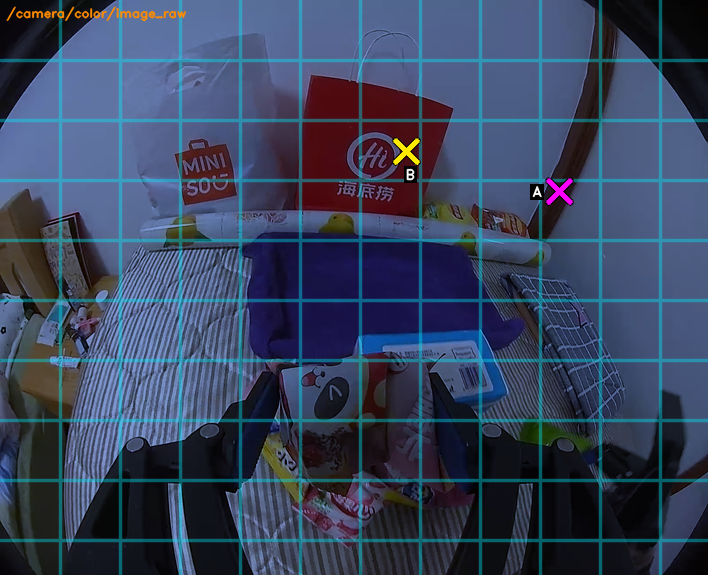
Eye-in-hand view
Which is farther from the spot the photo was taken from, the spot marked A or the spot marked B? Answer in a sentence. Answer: That's the spot marked A.
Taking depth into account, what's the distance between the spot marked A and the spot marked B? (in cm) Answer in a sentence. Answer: It comes to 54.7 cm.
